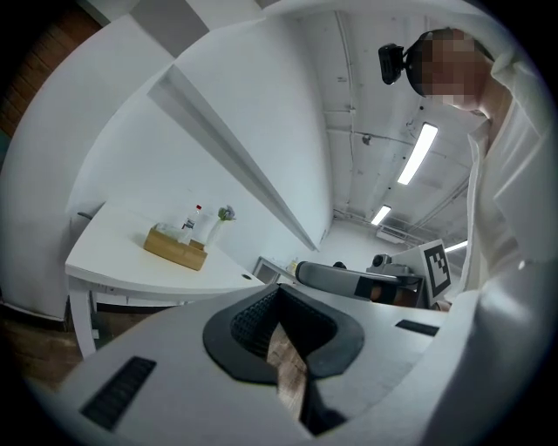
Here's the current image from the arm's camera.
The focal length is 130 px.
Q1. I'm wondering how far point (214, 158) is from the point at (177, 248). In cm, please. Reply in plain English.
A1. 71.3 centimeters

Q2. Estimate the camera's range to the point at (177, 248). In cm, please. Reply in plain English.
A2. About 40.2 centimeters.

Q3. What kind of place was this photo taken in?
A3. An indoor room with white walls

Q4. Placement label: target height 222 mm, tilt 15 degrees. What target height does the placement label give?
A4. The label gives a target height of 222 mm.

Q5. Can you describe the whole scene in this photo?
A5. A wide fisheye view shows a bright indoor room with white walls, a table and long ceiling lights. A person in a light top, with a dark device strapped to their head and their face blurred, stands at the right. A dark gripper-like part is in the foreground, and a small box of items sits on the table at the left.

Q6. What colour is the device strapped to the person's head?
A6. The device on the person's head is black.

